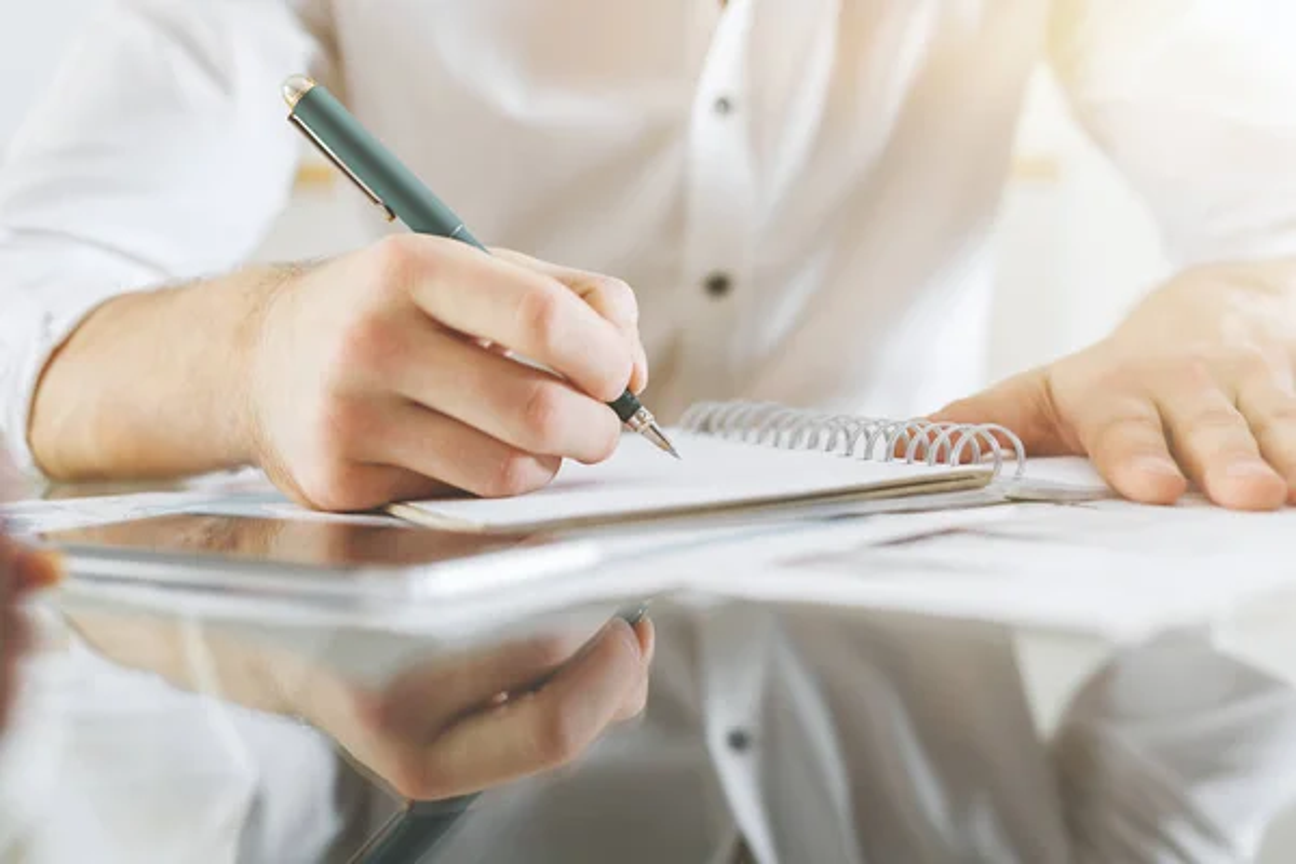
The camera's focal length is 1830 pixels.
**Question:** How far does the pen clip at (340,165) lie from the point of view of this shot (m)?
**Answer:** 0.510m

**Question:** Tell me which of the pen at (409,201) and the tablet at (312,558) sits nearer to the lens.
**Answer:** the tablet

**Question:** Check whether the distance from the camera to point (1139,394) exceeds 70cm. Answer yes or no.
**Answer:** no

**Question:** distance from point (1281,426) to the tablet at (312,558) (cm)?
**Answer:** 27.6cm

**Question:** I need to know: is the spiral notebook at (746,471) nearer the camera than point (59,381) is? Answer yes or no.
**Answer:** yes

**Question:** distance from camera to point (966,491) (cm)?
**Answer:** 48.5cm

